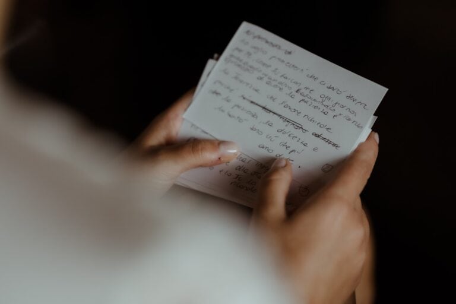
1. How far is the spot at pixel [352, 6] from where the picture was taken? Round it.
about 65 centimetres
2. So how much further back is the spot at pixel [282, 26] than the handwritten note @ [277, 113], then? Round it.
about 16 centimetres
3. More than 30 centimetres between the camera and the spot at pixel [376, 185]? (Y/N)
Y
